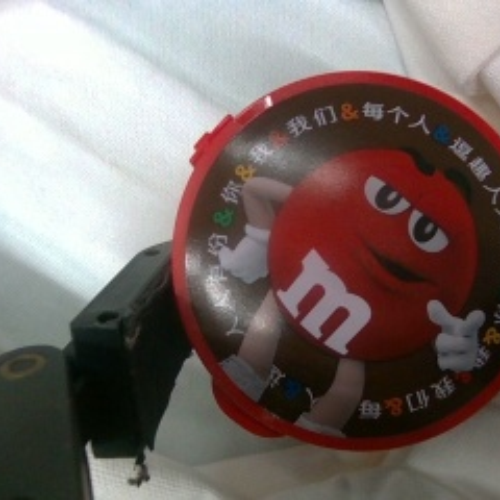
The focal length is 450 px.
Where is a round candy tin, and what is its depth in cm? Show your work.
Pixel: (361, 242)
Opposite edges: (360, 73), (360, 448)
Span in pixels = 448 - 73 = 375 px
Physical span ≈ 6.8 cm
Depth = focal length * physical span / span in pixels = 450 * 6.8 / 375 = 8.2 cm
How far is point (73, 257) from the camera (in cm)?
14.4
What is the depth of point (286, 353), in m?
0.081
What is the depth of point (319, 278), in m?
0.082
